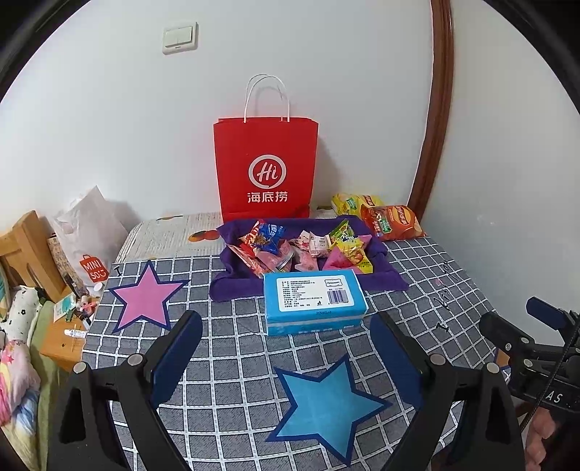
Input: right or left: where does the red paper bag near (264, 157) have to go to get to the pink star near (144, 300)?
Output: left
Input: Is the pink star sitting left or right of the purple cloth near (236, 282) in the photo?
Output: left
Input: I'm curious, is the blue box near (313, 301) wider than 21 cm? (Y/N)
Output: N
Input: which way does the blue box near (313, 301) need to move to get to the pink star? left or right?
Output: left
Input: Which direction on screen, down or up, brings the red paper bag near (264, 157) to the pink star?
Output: down
